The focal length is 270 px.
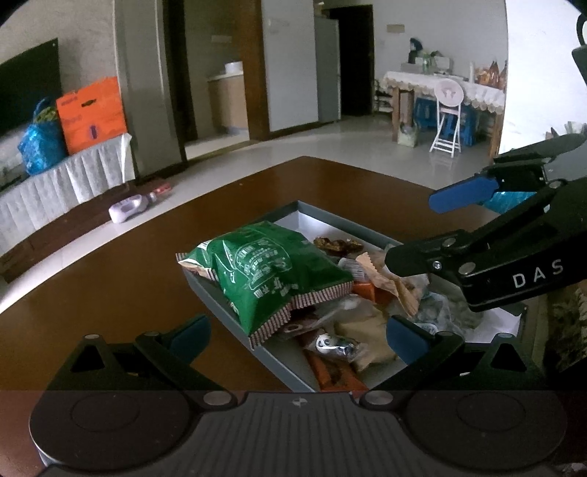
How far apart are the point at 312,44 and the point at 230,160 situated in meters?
1.833

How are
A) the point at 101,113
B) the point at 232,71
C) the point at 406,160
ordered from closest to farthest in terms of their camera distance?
the point at 101,113
the point at 406,160
the point at 232,71

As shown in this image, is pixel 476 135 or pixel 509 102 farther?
pixel 476 135

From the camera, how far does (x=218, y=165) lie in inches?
81.19

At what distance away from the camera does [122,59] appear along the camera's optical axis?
1.283 m

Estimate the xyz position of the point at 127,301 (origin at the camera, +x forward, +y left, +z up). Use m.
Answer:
(0.258, 0.191, -0.059)

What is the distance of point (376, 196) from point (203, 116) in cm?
345.9

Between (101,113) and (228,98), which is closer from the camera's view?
(101,113)

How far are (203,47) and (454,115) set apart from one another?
3.164m

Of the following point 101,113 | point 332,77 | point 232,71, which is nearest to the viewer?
point 101,113

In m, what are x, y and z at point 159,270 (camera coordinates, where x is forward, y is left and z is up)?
(0.300, 0.168, -0.027)

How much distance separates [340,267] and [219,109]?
3.527 meters

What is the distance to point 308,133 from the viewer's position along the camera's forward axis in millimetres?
2863

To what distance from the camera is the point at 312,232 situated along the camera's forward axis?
13.41 inches

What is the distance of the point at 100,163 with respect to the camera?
48.75 inches

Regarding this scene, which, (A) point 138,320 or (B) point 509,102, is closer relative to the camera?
(A) point 138,320

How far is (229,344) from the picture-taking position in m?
0.217

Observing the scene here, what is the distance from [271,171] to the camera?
54.1cm

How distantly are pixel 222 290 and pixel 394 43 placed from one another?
15.462 feet

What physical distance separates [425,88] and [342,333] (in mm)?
2511

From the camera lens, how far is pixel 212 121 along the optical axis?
3.266 metres

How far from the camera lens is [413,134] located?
2.307 m

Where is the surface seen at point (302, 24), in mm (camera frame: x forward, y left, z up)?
(2303, -41, 2528)
